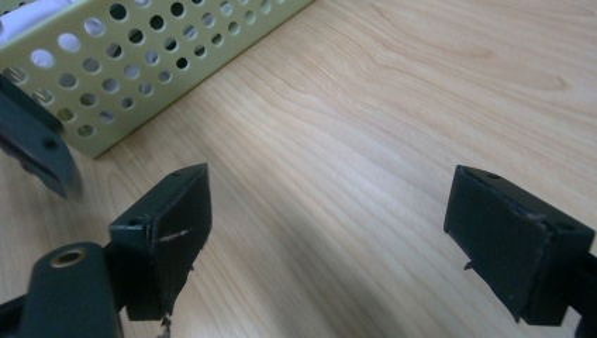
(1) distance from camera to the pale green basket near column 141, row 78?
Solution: around 19.3 cm
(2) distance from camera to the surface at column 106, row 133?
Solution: around 19.9 cm
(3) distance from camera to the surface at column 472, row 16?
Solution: around 20.8 cm
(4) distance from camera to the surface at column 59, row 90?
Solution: around 16.7 cm
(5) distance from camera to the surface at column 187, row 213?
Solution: around 7.9 cm
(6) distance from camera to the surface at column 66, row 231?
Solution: around 17.9 cm
